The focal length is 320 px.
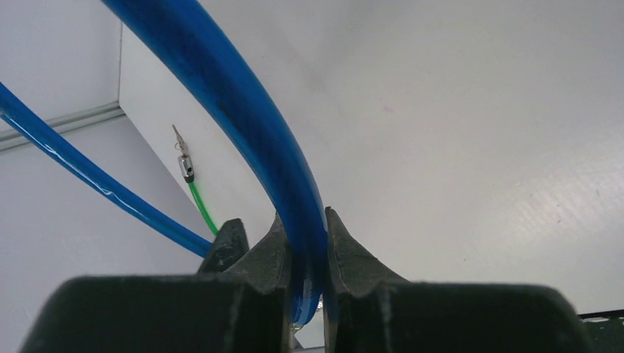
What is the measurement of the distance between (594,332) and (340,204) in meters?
0.276

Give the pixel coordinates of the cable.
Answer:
(242, 110)

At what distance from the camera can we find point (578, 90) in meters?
0.218

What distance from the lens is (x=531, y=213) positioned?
27.2 cm

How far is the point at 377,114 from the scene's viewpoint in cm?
32.5

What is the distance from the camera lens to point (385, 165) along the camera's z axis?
347 millimetres

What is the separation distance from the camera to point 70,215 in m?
0.644

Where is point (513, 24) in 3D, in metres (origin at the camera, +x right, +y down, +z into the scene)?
(0.142, -0.109, 0.224)

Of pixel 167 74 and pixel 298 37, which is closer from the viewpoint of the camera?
pixel 298 37

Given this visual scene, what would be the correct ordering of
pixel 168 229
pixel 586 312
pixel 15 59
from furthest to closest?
pixel 15 59, pixel 586 312, pixel 168 229

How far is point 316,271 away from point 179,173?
0.666m

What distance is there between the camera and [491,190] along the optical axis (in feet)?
0.936

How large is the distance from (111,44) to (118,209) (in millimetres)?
342

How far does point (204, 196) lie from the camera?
66.2 cm

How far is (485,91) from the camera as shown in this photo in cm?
25.4

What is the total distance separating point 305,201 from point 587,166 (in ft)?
0.837

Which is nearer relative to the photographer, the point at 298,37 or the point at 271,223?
the point at 298,37

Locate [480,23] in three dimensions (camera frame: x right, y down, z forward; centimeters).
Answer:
(12.4, -11.5, 23.6)
